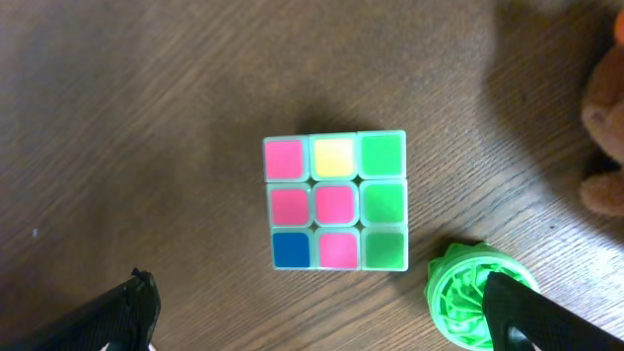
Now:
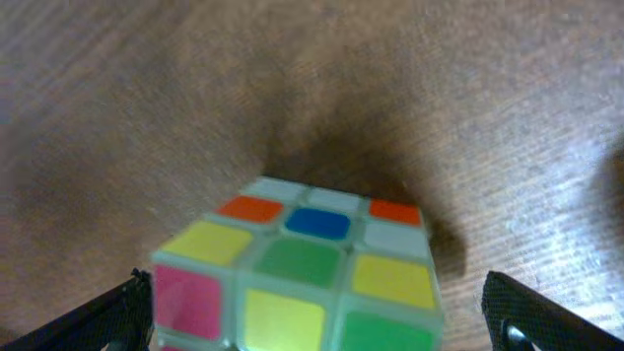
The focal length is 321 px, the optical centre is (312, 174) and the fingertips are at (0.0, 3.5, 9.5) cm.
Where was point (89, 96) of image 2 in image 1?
[177, 110]
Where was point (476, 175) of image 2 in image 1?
[420, 106]
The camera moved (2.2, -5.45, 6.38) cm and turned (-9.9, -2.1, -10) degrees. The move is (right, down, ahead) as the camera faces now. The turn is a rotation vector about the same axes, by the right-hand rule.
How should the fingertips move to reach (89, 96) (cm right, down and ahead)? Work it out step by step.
Same point in image 1: (177, 110)
Lens distortion: small
Without the rotation = (177, 110) rotated by (9.9, 2.1, 10) degrees = (202, 28)
Parallax in x = 202 - 89 = 113 px
Pixels from centre = 202 - 312 = -110 px
Depth = (focal length × move right - pixels from centre × move ahead) / parallax = (321 × 2.2 - (-110) × 6.38) / 113 = (706.2 - (-701.8)) / 113 = 1408 / 113 = 12.5 cm
Right of the camera = (x - centre x) × depth / focal length = (89 - 312) × 12.5 / 321 = -8.7 cm
Down from the camera = (y - centre y) × depth / focal length = (96 - 174) × 12.5 / 321 = -3.0 cm
From the fingertips = (right, down, depth) - fingertips = (-8.7, -3.0, 12.5) - (0.0, 3.5, 9.5) = (-8.7, -6.5, 3.0) cm
Would the fingertips close on that exact spot? no
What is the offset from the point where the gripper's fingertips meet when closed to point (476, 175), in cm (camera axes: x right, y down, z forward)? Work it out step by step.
Same point in image 1: (420, 106)
Lens distortion: small
Without the rotation = (420, 106) rotated by (9.9, 2.1, 10) degrees = (455, 67)
Parallax in y = 67 - 175 = -108 px
Pixels from centre = 67 - 174 = -107 px
Depth = (focal length × move down - pixels from centre × move ahead) / parallax = (321 × (-5.45) - (-107) × 6.38) / (-108) = (-1749.45 - (-682.66)) / (-108) = -1066.79 / (-108) = 9.9 cm
Right of the camera = (x - centre x) × depth / focal length = (476 - 312) × 9.9 / 321 = 5.1 cm
Down from the camera = (y - centre y) × depth / focal length = (175 - 174) × 9.9 / 321 = 0.0 cm
From the fingertips = (right, down, depth) - fingertips = (5.1, 0.0, 9.9) - (0.0, 3.5, 9.5) = (5.1, -3.5, 0.4) cm
Would the fingertips close on that exact spot? no
